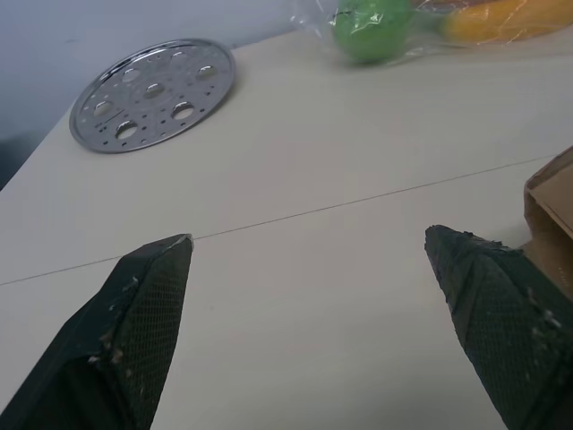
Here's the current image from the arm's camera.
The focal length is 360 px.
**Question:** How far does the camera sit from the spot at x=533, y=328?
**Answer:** 6.0 centimeters

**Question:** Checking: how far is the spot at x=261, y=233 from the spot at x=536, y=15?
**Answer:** 31.9 centimeters

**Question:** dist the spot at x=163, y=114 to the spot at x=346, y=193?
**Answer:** 26.5 centimeters

